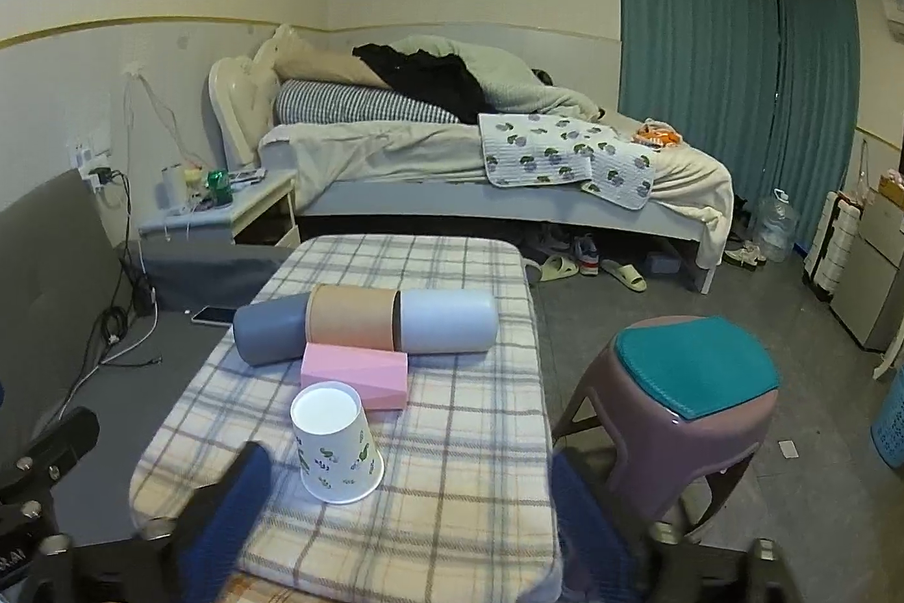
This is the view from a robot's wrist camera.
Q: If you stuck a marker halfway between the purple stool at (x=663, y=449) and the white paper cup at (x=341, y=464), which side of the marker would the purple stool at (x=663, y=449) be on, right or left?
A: Right.
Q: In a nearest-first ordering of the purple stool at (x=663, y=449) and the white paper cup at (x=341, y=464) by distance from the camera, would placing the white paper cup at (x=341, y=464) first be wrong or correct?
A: Correct.
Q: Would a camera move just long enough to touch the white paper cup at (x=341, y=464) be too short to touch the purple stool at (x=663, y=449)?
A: Yes.
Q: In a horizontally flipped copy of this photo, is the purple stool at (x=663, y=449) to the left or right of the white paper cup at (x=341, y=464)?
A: Left.
